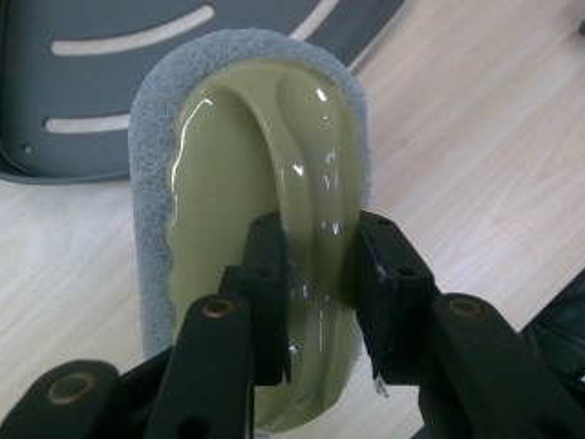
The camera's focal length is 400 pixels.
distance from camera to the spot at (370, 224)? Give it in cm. Approximately 10.2cm
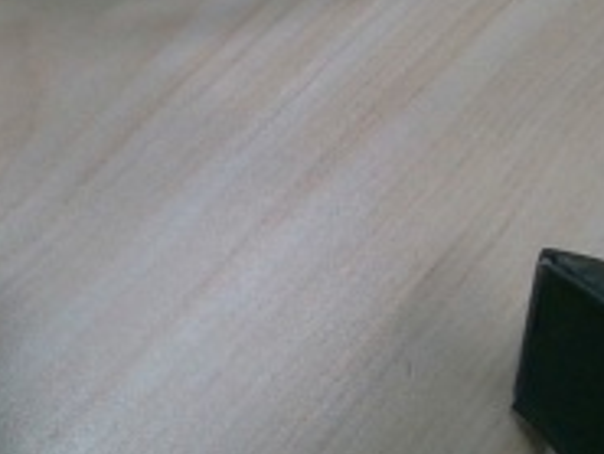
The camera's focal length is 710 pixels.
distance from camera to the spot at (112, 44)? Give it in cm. Approximately 13.0cm
